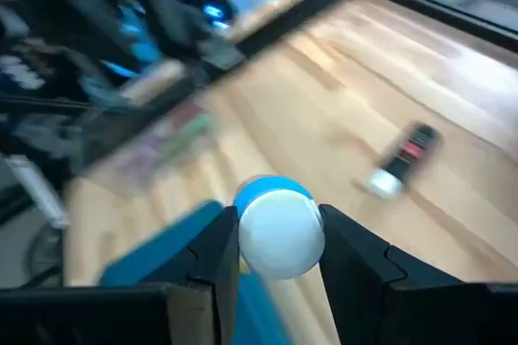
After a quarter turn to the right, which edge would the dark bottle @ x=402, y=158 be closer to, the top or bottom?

bottom

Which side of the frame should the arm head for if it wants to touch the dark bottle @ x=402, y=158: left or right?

right

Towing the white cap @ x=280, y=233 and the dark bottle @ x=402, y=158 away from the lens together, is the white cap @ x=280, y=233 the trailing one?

yes

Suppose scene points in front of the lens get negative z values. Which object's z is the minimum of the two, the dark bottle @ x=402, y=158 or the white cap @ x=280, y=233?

the dark bottle

